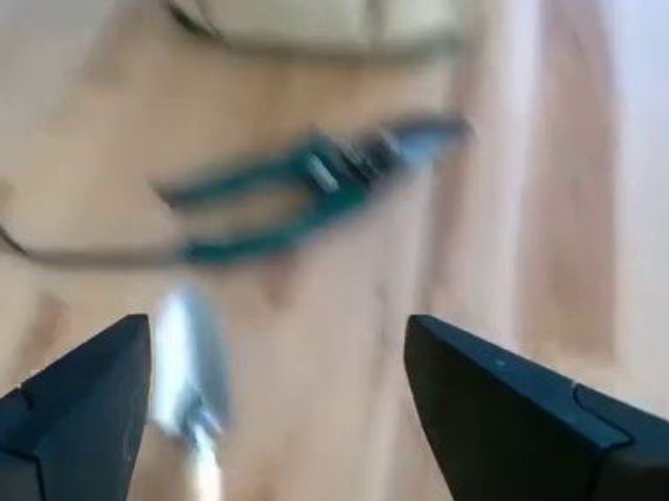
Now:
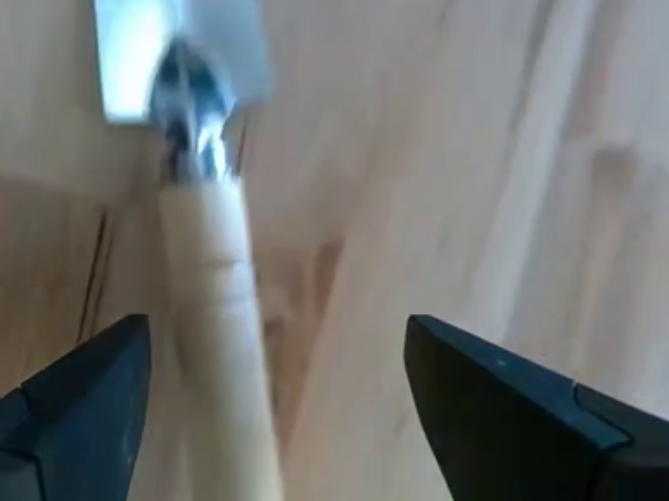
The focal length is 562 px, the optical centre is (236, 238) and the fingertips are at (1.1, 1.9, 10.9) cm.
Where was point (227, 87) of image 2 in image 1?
[217, 415]
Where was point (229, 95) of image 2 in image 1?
[218, 419]
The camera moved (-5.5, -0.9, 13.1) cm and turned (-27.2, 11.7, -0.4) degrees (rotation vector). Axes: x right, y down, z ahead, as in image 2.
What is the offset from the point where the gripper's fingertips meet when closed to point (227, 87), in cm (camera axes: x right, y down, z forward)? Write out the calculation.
Match in image 1: (217, 415)
Lens distortion: small
Corrected for the turn = (217, 415) rotated by (27.2, -11.7, 0.4) degrees = (100, 141)
Shift in x = 100 - 227 = -127 px
Pixels from centre = 100 - 236 = -136 px
Depth = (focal length × move right - pixels from centre × move ahead) / shift = (562 × (-5.5) - (-136) × 13.1) / (-127) = (-3091 - (-1781.6)) / (-127) = -1309.4 / (-127) = 10.3 cm
Right of the camera = (x - centre x) × depth / focal length = (227 - 236) × 10.3 / 562 = -0.2 cm
Down from the camera = (y - centre y) × depth / focal length = (87 - 238) × 10.3 / 562 = -2.8 cm
From the fingertips = (right, down, depth) - fingertips = (-0.2, -2.8, 10.3) - (1.1, 1.9, 10.9) = (-1.3, -4.7, -0.6) cm
Between the fingers? no
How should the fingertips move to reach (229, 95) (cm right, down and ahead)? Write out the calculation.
Match in image 1: (218, 419)
Lens distortion: small
Corrected for the turn = (218, 419) rotated by (27.2, -11.7, 0.4) degrees = (101, 145)
Shift in x = 101 - 229 = -128 px
Pixels from centre = 101 - 236 = -135 px
Depth = (focal length × move right - pixels from centre × move ahead) / shift = (562 × (-5.5) - (-135) × 13.1) / (-128) = (-3091 - (-1768.5)) / (-128) = -1322.5 / (-128) = 10.3 cm
Right of the camera = (x - centre x) × depth / focal length = (229 - 236) × 10.3 / 562 = -0.1 cm
Down from the camera = (y - centre y) × depth / focal length = (95 - 238) × 10.3 / 562 = -2.6 cm
From the fingertips = (right, down, depth) - fingertips = (-0.1, -2.6, 10.3) - (1.1, 1.9, 10.9) = (-1.2, -4.5, -0.6) cm
Between the fingers? no
